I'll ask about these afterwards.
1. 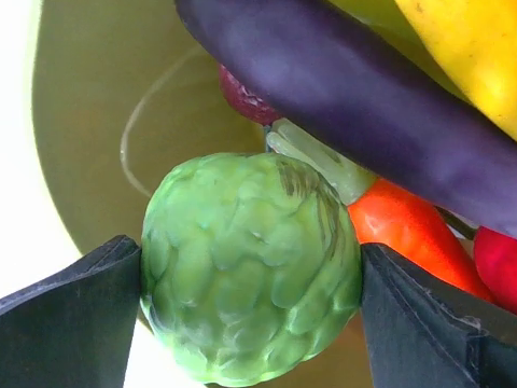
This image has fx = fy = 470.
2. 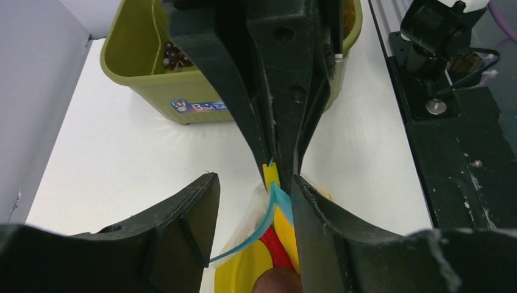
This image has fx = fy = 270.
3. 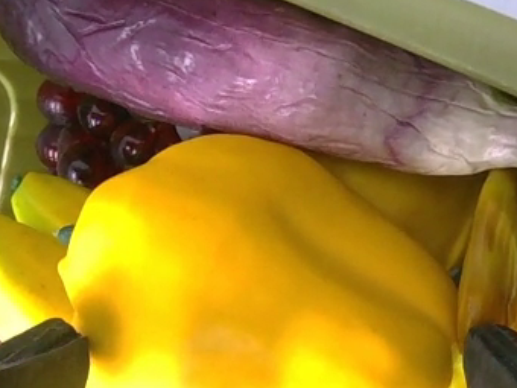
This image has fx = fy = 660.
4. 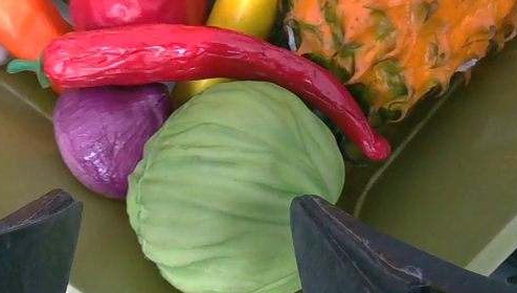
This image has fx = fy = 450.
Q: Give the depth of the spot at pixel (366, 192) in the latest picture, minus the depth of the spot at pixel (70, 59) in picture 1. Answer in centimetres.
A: 7.5 cm.
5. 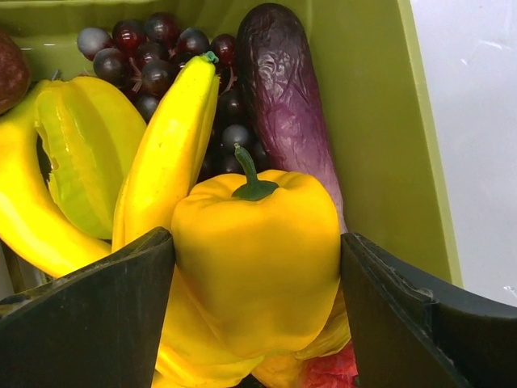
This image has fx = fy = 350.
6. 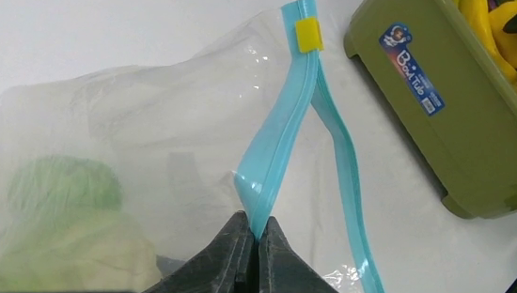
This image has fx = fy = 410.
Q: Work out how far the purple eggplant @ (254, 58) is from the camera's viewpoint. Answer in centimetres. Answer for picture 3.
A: 16.0 cm.
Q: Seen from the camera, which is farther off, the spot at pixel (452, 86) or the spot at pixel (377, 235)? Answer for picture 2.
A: The spot at pixel (452, 86).
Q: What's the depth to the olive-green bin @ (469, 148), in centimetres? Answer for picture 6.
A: 42.9 cm.
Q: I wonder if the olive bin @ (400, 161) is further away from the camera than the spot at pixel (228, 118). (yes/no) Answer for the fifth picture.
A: No.
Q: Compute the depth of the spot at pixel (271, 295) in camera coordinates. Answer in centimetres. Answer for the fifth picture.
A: 13.3 cm.
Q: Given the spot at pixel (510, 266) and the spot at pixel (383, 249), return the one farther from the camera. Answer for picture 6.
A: The spot at pixel (510, 266).
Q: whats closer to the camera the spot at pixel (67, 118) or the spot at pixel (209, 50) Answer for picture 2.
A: The spot at pixel (209, 50).
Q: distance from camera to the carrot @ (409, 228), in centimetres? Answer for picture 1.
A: 22.0 cm.
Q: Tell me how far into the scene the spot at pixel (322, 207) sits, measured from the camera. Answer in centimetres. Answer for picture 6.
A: 42.6 cm.
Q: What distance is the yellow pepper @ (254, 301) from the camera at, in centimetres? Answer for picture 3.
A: 13.4 cm.
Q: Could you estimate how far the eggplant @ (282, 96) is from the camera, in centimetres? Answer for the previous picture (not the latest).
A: 18.0 cm.
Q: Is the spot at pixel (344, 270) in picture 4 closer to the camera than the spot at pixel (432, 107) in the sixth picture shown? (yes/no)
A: Yes.
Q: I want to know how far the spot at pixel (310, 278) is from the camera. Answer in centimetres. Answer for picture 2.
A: 8.5 cm.
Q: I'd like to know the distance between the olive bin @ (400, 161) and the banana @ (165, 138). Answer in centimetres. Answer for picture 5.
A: 10.9 cm.
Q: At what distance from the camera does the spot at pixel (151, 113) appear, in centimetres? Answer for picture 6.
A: 41.2 cm.
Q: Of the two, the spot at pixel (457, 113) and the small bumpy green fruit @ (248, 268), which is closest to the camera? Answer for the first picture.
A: The small bumpy green fruit @ (248, 268).
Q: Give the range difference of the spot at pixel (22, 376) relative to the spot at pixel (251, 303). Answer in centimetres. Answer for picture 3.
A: -2.2 cm.
